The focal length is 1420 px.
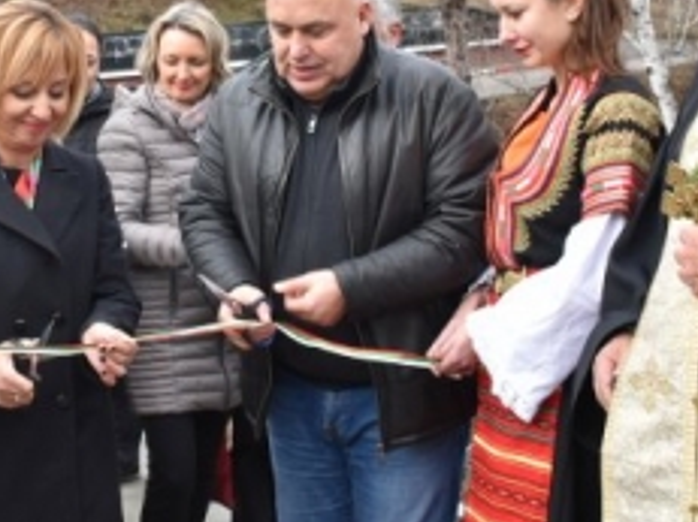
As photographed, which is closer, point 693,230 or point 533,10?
point 693,230

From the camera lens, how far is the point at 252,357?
3565 millimetres

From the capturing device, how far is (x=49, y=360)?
309 centimetres

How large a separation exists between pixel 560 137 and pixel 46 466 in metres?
1.35

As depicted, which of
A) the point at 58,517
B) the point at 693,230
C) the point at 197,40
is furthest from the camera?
the point at 197,40

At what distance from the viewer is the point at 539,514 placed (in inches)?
128

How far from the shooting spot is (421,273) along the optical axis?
3.27 m

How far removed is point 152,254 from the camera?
4.18 metres

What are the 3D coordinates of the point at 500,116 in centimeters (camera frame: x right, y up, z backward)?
(267, 259, -2550)

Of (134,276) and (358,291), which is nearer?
(358,291)

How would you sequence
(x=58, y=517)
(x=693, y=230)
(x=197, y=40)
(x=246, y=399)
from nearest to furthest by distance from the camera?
(x=693, y=230)
(x=58, y=517)
(x=246, y=399)
(x=197, y=40)

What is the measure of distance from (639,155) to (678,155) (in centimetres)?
17

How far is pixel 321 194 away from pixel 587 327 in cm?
71

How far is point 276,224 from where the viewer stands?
3473mm

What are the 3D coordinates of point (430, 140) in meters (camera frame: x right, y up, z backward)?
(0.19, 0.29, -3.39)

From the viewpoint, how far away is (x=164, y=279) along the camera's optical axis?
433 centimetres

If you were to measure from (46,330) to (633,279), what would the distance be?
1.26m

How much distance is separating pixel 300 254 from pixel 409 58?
0.55 meters

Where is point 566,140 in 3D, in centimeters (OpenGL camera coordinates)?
(48, 27, -318)

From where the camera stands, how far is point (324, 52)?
3.31 metres

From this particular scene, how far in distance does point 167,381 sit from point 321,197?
1009 mm

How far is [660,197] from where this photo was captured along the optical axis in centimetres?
290

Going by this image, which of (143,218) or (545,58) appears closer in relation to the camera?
(545,58)
